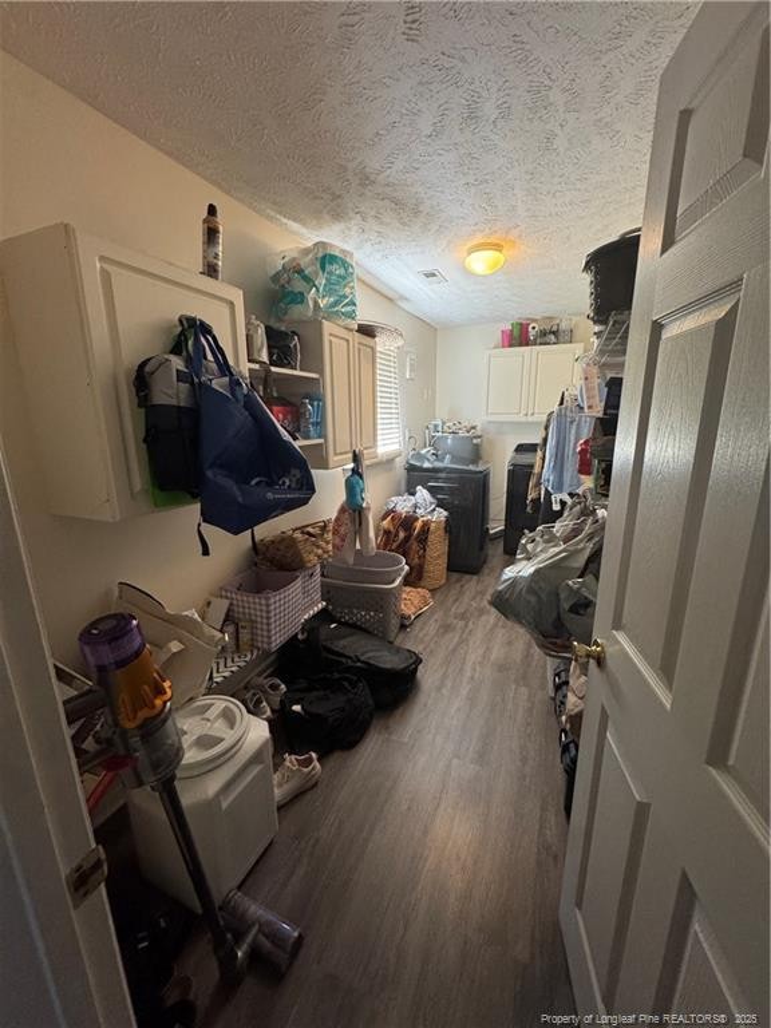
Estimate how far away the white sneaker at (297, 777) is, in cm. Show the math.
Edge pixels: (286, 754), (286, 805)
Physical size across the view ≈ 20.5 cm
Size in pixels = 805 - 754 = 51 px
Focal length ≈ 410 px
Depth = focal length × physical size / size in pixels = 410 × 20.5 / 51 = 164.8 cm
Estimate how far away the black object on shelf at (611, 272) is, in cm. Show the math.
Edge pixels: (638, 229), (598, 327)
Physical size across the view ≈ 35.4 cm
Size in pixels = √((638 - 598)² + (327 - 229)²) = 106 px
Depth = focal length × physical size / size in pixels = 410 × 35.4 / 106 = 136.9 cm
